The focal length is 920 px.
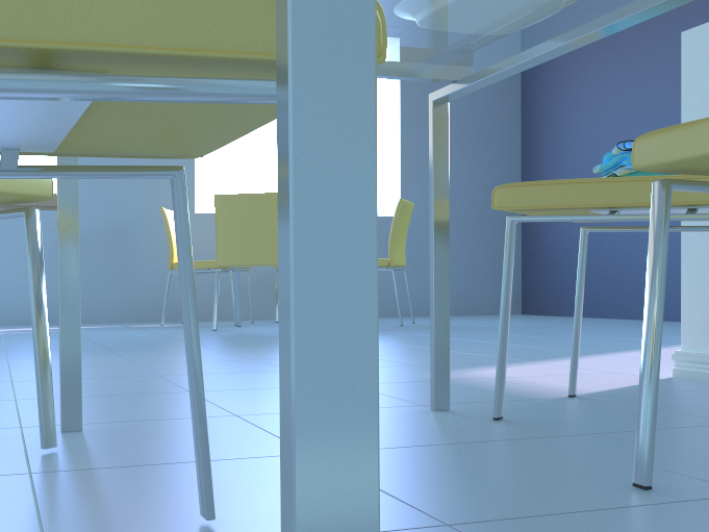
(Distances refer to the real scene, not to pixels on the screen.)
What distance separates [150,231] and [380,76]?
15.2 ft

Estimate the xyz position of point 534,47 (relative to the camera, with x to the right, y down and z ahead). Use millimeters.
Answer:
(251, -305, 1326)

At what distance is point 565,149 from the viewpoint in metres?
6.43

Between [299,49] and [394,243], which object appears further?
[394,243]

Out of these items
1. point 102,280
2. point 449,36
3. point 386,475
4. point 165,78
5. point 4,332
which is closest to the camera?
point 165,78

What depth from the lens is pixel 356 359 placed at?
32 cm

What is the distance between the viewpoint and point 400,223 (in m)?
5.15

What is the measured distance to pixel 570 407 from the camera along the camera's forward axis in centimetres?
166

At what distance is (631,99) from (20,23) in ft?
18.9

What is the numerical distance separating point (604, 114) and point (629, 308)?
4.14ft

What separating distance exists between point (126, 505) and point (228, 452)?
1.00 ft

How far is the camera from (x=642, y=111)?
5.70 meters

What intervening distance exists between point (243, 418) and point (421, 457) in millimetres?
449

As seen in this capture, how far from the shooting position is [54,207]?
19.0ft

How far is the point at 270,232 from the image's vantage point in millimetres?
4688

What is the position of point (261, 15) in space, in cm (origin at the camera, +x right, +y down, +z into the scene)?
(-5, -13, 48)

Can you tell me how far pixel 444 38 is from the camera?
4.48 feet

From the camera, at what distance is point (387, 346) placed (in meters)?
3.39

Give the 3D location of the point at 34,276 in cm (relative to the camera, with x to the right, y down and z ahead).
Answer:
(-43, 1, 122)

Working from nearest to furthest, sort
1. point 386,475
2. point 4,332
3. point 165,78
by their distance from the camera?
point 165,78, point 386,475, point 4,332

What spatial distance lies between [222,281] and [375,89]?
5846 mm

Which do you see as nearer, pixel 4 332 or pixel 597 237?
pixel 4 332

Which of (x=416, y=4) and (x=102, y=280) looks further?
(x=102, y=280)
